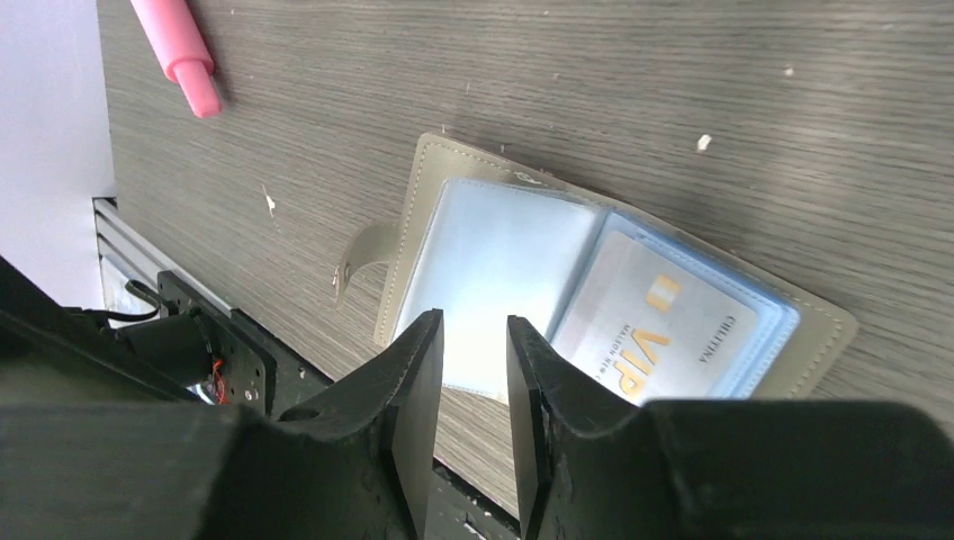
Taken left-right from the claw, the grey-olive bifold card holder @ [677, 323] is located 6.7 cm right.
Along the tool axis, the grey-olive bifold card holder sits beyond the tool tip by 0.5 cm.
